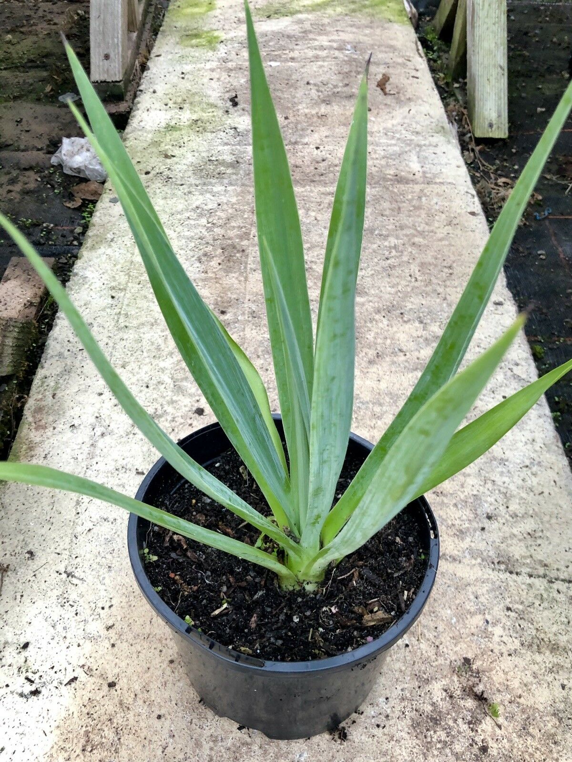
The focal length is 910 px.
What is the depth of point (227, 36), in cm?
139.7
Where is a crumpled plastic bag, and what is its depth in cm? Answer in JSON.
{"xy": [79, 159], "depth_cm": 112.1}
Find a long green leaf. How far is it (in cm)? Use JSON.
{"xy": [189, 318], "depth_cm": 49.9}
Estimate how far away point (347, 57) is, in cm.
135.9
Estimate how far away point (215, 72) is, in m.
1.313
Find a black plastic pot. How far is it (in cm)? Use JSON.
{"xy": [260, 677], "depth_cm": 56.2}
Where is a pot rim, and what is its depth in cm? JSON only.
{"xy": [260, 661], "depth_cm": 53.9}
